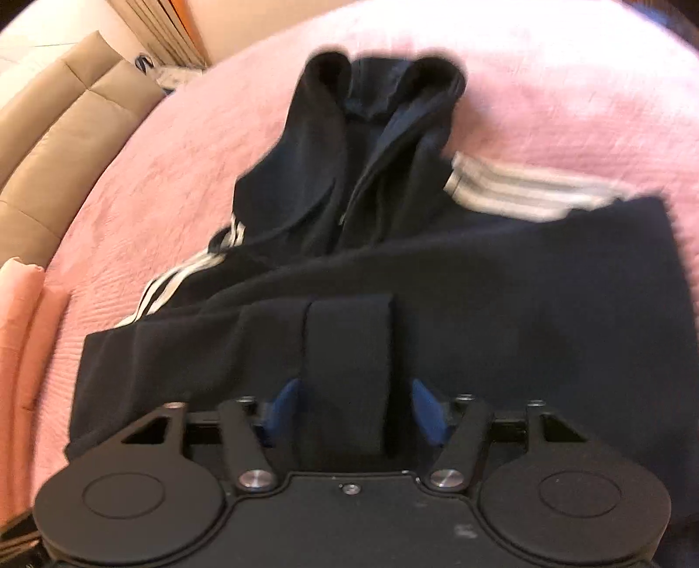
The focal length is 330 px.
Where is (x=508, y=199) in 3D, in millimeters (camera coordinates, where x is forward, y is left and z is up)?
(203, -110, 76)

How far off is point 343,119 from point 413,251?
0.201m

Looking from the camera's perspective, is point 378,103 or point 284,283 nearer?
point 284,283

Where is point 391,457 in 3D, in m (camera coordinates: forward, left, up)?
(0.137, -0.017, -0.069)

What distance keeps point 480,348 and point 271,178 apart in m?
0.243

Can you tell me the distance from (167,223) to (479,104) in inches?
17.09

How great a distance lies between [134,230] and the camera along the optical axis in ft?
1.514

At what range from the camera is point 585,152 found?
0.203 meters

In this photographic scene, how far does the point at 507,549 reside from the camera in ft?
0.123

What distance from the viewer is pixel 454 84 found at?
0.222 m

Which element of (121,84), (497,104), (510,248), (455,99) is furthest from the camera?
(121,84)

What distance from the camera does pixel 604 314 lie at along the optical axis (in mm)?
136

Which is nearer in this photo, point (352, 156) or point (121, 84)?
point (352, 156)

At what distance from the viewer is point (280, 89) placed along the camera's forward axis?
490mm

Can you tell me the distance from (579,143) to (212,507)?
0.332 m

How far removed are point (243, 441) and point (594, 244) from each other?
0.678 feet

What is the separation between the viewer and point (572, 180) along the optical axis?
0.193 meters

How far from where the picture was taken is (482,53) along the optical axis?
32.5 cm

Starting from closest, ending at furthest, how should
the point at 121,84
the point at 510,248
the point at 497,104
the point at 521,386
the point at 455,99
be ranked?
the point at 521,386 → the point at 510,248 → the point at 455,99 → the point at 497,104 → the point at 121,84

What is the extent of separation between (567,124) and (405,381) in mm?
283

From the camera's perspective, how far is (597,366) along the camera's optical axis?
0.413 feet

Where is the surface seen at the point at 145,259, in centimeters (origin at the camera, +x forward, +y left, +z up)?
(39.2, 29.6, 6.7)
